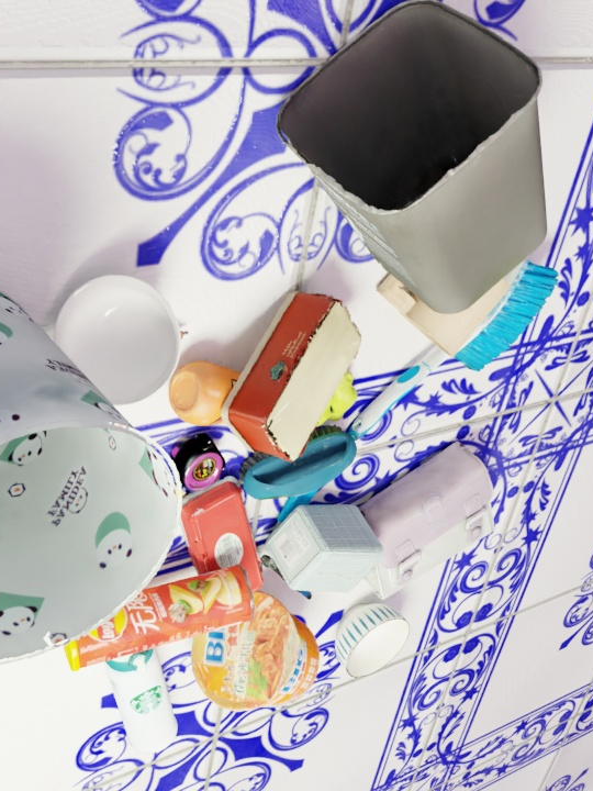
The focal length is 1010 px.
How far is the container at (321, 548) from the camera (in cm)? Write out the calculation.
Edges: (262, 549), (382, 549)
Real span across the view ~ 15.2 cm
Apparent span = 382 - 262 = 120 px
Depth = focal length * real span / apparent span = 1010 * 15.2 / 120 = 127.9 cm
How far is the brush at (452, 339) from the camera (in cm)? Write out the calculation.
Edges: (348, 433), (556, 273)
Real span across the view ~ 32.5 cm
Apparent span = sqrt((556 - 348)**2 + (433 - 273)**2) = 262 px
Depth = focal length * real span / apparent span = 1010 * 32.5 / 262 = 125.3 cm
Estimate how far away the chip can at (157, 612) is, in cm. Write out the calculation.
Edges: (64, 646), (252, 592)
Real span across the view ~ 22.4 cm
Apparent span = sqrt((252 - 64)**2 + (646 - 592)**2) = 196 px
Depth = focal length * real span / apparent span = 1010 * 22.4 / 196 = 115.4 cm
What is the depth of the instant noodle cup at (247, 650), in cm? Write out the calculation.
Edges: (206, 696), (305, 624)
Real span across the view ~ 16.0 cm
Apparent span = sqrt((305 - 206)**2 + (696 - 624)**2) = 122 px
Depth = focal length * real span / apparent span = 1010 * 16.0 / 122 = 132.5 cm
